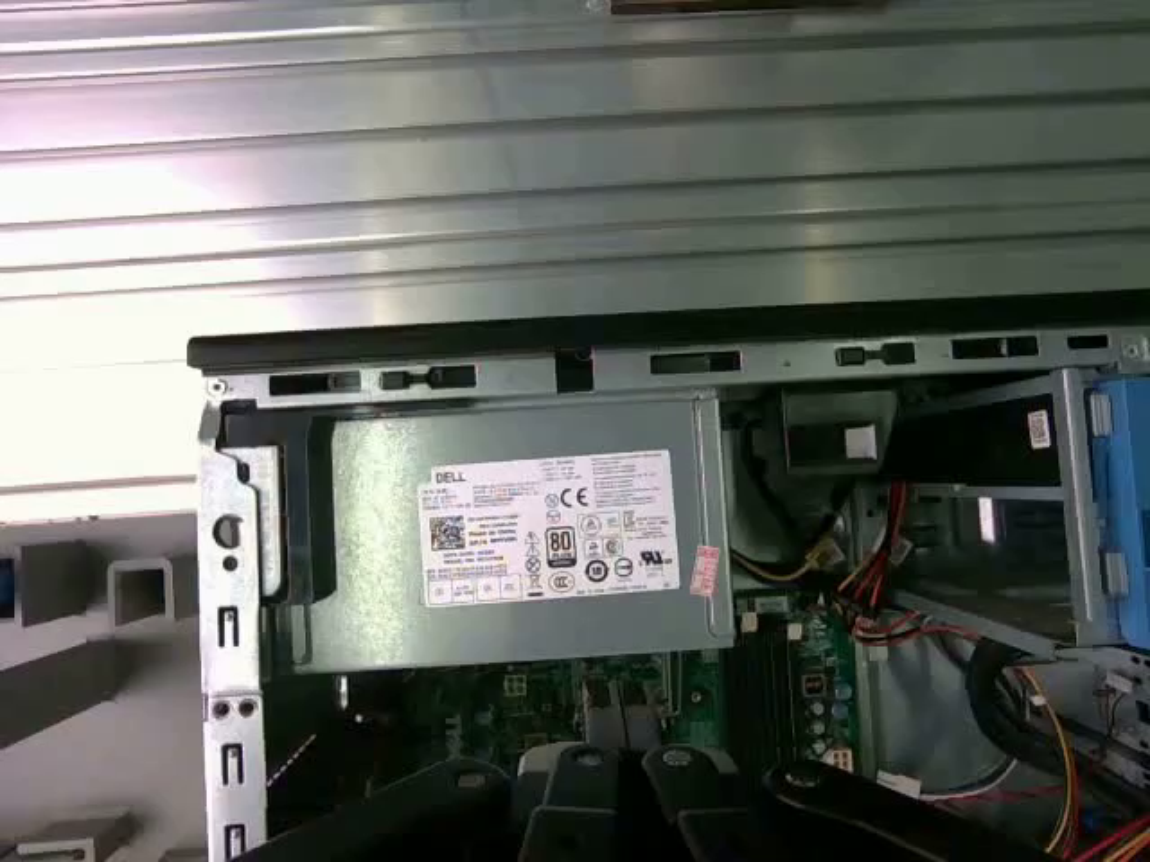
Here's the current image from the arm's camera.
Q1. narrower than 3 centimeters, the power-supply box? (yes/no)
A1. no

Q2. What's the z-distance of the white rectangular label from the camera, in centimeters?
A2. roughly 21.6 centimeters

Q3. If I'm looking through this camera, how far away is the power-supply box, in centimeters?
A3. roughly 21.7 centimeters

Q4. Looking at this picture, how long is the power-supply box, in centimeters?
A4. roughly 11.7 centimeters

